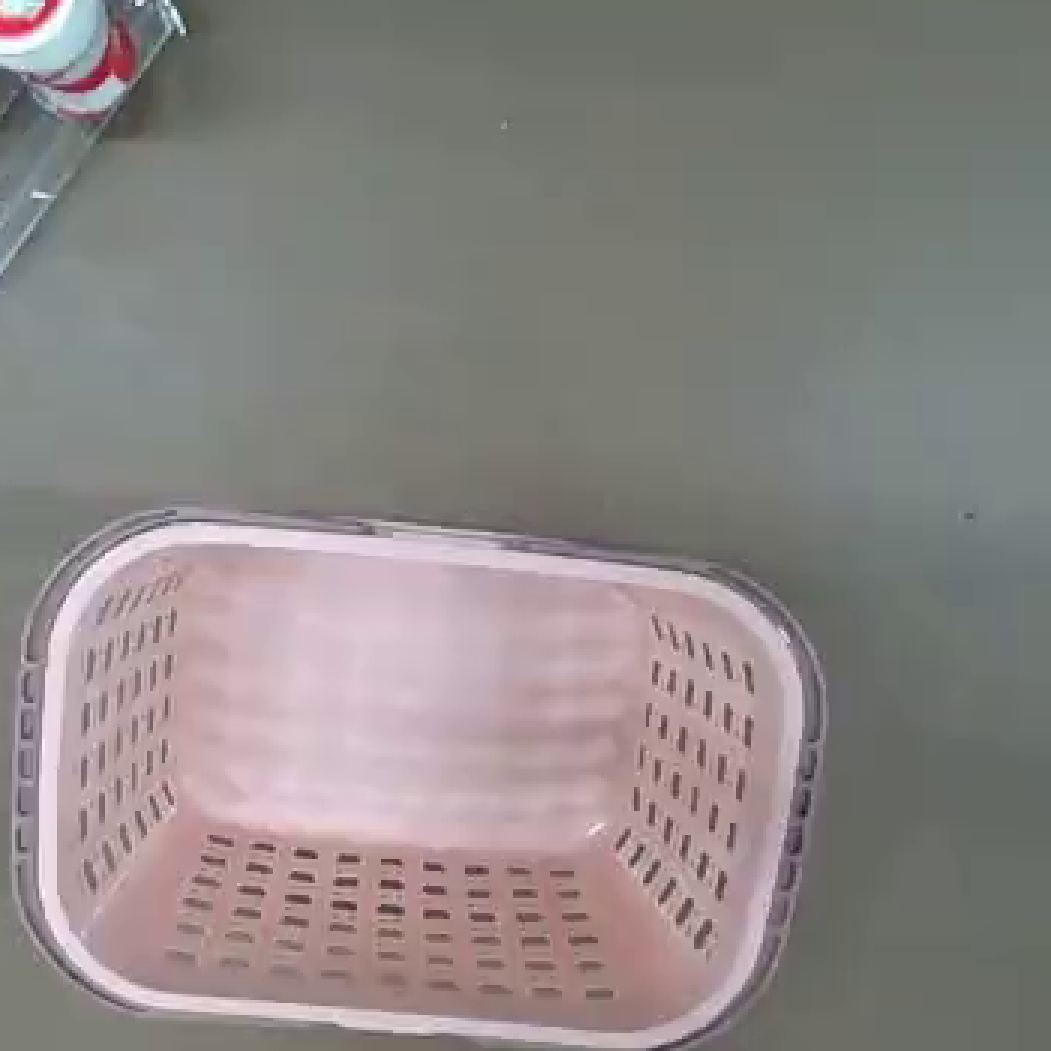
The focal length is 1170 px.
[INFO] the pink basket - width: 7.8in
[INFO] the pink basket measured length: 11.6in
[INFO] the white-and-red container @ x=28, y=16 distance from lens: 16.8in
